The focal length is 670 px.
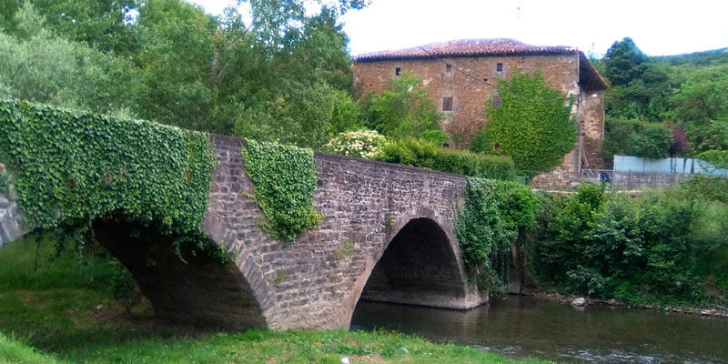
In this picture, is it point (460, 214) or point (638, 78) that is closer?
point (460, 214)

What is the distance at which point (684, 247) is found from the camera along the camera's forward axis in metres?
21.6

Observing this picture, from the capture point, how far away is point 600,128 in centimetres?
3603

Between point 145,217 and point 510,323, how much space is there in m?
11.7

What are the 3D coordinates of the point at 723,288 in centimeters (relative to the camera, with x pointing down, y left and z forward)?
(339, -1141, 2125)

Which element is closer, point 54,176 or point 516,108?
point 54,176

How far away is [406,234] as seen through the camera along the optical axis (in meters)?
18.8

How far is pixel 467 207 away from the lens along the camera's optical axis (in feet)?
62.2

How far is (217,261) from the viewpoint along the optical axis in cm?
988

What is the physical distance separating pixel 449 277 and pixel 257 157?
35.1 ft

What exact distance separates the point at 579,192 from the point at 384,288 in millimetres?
8534

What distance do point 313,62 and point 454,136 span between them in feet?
55.9

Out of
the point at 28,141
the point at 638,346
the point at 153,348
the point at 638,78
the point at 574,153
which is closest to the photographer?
the point at 28,141

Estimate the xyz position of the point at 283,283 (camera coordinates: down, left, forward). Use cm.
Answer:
(168, 133, 1110)

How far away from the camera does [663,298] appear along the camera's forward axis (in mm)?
21688

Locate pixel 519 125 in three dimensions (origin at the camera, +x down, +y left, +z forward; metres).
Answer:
(-2.68, -7.31, 31.56)

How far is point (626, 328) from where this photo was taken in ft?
58.3

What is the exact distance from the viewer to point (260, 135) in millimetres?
16844

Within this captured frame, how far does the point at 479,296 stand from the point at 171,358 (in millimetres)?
13241

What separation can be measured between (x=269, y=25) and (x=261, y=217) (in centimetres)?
818

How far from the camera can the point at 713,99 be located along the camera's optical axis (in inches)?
1452

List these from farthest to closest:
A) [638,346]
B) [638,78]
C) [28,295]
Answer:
[638,78] → [638,346] → [28,295]

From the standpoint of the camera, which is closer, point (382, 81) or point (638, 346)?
point (638, 346)
